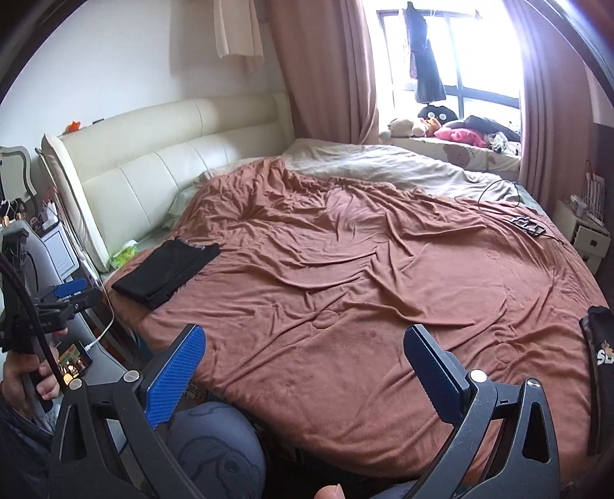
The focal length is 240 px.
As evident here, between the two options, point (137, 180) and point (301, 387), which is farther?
point (137, 180)

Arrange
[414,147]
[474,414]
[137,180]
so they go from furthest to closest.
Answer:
[414,147], [137,180], [474,414]

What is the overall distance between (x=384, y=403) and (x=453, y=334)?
156mm

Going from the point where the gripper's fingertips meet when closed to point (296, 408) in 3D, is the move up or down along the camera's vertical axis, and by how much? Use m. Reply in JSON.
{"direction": "down", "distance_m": 0.152}

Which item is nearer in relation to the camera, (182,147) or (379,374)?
(379,374)

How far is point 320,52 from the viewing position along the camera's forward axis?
51.82 inches

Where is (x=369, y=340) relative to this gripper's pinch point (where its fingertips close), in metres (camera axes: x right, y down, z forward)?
(0.096, 0.085, 0.212)

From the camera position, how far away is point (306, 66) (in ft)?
4.752

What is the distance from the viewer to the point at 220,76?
4.060ft

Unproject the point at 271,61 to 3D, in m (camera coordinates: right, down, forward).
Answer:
(-0.261, -1.576, 1.487)

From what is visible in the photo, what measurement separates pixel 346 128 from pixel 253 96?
2.345 feet

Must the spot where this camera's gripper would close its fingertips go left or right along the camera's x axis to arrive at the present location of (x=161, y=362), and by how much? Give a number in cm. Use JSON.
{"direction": "left", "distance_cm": 5.4}

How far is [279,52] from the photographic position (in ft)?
4.758

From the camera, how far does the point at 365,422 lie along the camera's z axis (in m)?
0.235

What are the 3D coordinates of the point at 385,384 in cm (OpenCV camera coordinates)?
(10.4, 16.2, 27.5)

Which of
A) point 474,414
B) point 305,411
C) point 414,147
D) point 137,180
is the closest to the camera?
point 474,414

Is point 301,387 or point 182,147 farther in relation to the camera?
point 182,147

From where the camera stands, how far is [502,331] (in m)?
0.288

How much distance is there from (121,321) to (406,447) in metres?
0.642

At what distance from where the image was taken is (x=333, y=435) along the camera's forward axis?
23.0cm

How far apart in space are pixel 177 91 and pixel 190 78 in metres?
0.135

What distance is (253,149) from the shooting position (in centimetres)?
156.3

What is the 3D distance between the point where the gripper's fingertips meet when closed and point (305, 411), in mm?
204

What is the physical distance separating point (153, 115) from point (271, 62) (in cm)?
110.6

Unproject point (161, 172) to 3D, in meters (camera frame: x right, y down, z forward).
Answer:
(-0.744, -0.449, 1.073)

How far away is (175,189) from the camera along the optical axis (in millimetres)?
1139

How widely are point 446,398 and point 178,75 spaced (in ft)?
5.547
